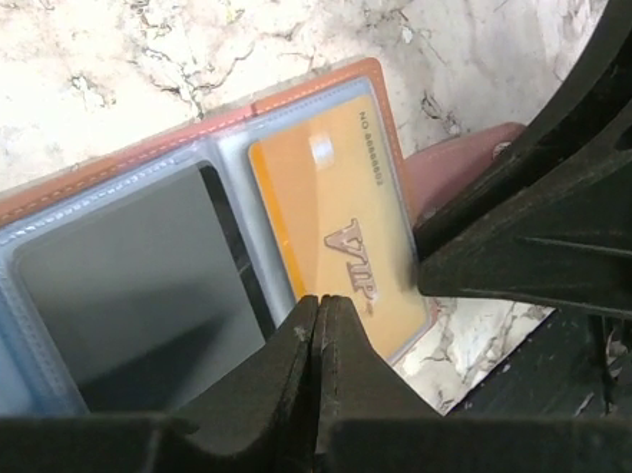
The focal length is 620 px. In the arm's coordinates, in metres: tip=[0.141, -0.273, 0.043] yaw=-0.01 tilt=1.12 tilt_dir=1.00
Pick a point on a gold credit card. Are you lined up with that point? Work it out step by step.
Gold credit card: pixel (321, 165)
Where the gripper would land if it went straight down: (251, 299)
Error right in the picture ≈ 0.028 m
Error up in the picture ≈ 0.038 m
Picture right, in the arm's axes = (cos(yaw), sin(yaw)) = (cos(-0.01), sin(-0.01)) = (1.000, -0.010)
Picture up, in the arm's axes = (-sin(yaw), cos(yaw)) = (0.010, 1.000)
Move = error right · picture right + error up · picture up = 0.028 · (1.000, -0.010) + 0.038 · (0.010, 1.000) = (0.028, 0.038) m
Target = tip + move = (0.141, -0.273) + (0.028, 0.038) = (0.169, -0.235) m
Length of the move = √(0.028² + 0.038²) = 0.047 m
Lined up (within 0.02 m)? 0.047 ≥ 0.02, so no
